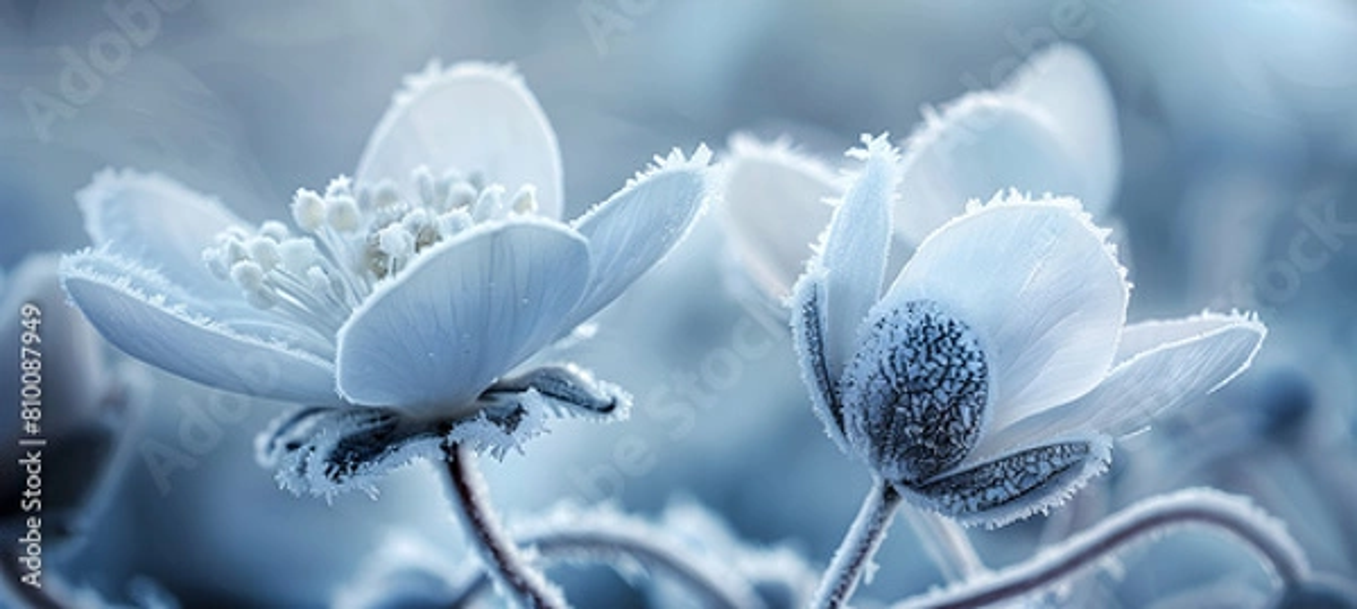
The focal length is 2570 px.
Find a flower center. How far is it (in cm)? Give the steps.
Location: (353, 243)
Edge pixels: (222, 279), (530, 186)
Size in pixels = √((530 − 222)² + (279 − 186)²) = 322 px
True size ≈ 2.3 cm
Depth = focal length × true size ÷ size in pixels = 2570 × 2.3 ÷ 322 = 18.4 cm
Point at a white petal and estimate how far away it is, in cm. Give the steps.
Location: (1147, 381)
Edge pixels: (978, 453), (1263, 327)
Size in pixels = √((1263 − 978)² + (453 − 327)²) = 312 px
True size ≈ 1.9 cm
Depth = focal length × true size ÷ size in pixels = 2570 × 1.9 ÷ 312 = 15.7 cm
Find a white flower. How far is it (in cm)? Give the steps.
Location: (385, 272)
Edge pixels: (87, 313), (697, 213)
Size in pixels = √((697 − 87)² + (313 − 213)²) = 618 px
True size ≈ 4.2 cm
Depth = focal length × true size ÷ size in pixels = 2570 × 4.2 ÷ 618 = 17.5 cm
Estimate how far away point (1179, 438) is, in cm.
23.3
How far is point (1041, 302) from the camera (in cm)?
15.8
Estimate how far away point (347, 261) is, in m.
0.19
